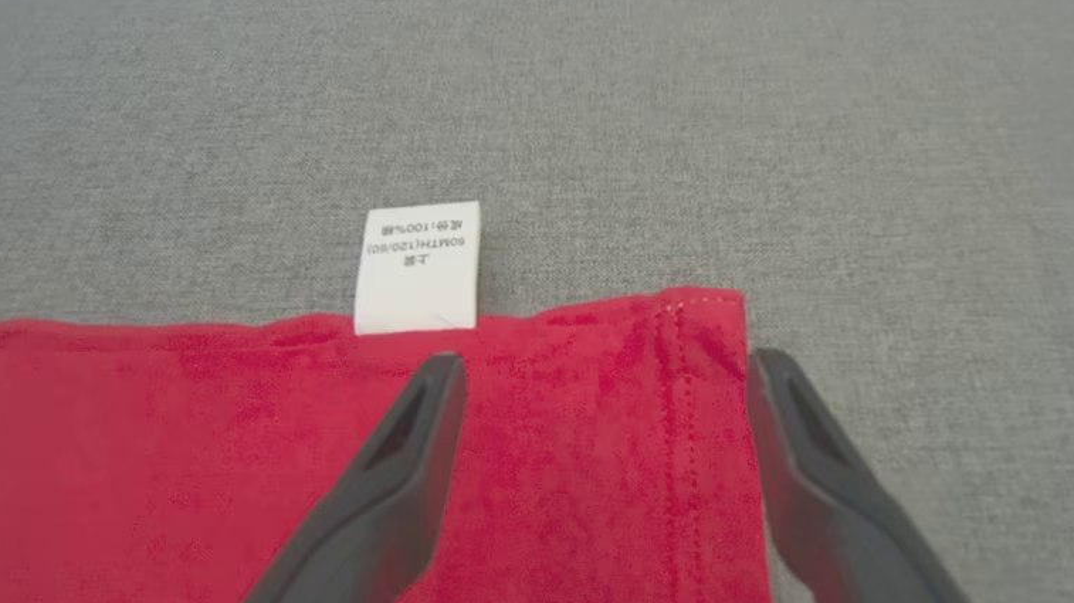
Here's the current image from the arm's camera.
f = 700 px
How far from the camera would you say the small white care label near column 417, row 266 is in m? Return JSON.
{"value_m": 0.148}
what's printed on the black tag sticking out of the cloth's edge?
the tag is white, with small dark upside-down text including "100%"
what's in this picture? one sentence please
a piece of red fabric with a white printed tag on its edge lies on a grey woven-looking surface, with two dark gripper fingers reaching in from the bottom.
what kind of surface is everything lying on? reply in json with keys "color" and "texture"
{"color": "grey", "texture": "woven, fabric-like"}
